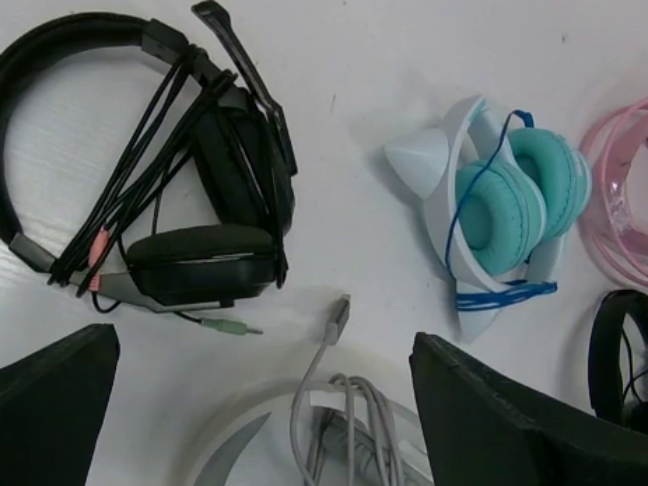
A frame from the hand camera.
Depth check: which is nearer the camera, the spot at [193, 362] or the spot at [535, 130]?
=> the spot at [193, 362]
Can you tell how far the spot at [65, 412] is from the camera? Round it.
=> ~11 centimeters
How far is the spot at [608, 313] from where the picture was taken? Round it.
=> ~50 centimeters
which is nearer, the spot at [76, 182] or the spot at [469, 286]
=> the spot at [76, 182]
